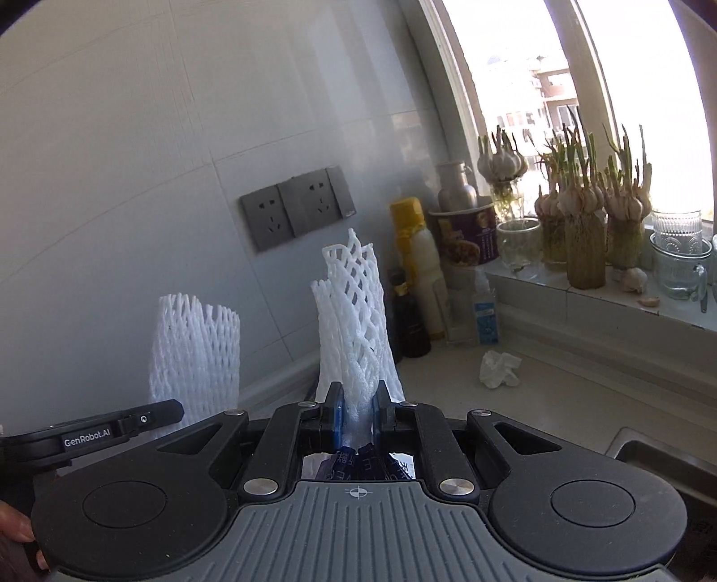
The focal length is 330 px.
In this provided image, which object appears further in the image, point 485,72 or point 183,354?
point 485,72

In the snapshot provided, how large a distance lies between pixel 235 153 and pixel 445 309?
0.397 m

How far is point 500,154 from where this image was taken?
419 millimetres

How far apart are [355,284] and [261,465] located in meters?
0.090

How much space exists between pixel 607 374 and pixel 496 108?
1.354 ft

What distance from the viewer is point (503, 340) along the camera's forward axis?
0.503m

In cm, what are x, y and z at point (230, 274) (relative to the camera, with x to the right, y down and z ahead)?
(-18.0, -4.5, 44.1)

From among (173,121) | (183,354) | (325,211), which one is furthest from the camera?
(325,211)

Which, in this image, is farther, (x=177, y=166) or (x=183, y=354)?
(x=177, y=166)

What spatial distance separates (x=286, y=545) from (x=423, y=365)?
0.498m

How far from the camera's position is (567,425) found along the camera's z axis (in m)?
0.320

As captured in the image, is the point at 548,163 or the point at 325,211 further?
the point at 325,211

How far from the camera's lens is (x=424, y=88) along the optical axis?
494 millimetres

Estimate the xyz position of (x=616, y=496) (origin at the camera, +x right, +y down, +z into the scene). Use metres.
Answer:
(0.049, 0.036, 0.043)

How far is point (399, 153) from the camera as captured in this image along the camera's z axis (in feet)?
1.662

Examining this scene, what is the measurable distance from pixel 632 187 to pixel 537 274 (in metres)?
0.200

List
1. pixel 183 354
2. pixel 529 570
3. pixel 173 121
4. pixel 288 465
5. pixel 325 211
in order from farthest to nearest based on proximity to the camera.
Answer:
pixel 325 211 > pixel 173 121 > pixel 183 354 > pixel 288 465 > pixel 529 570

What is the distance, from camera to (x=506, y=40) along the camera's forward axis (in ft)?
1.100

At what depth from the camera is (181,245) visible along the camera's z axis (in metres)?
0.401

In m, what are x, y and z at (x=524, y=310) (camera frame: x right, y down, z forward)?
(0.247, 0.005, 0.468)

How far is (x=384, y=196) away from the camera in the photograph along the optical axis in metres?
0.513

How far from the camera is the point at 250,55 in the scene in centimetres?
37.0
